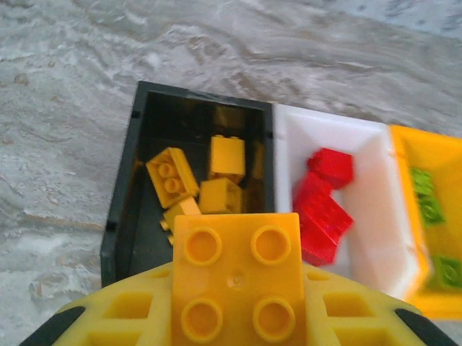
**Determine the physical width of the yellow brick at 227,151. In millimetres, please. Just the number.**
33

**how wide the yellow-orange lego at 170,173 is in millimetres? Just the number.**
39

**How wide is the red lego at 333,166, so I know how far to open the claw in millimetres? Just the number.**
46

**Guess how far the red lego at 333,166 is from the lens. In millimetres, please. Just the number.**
301

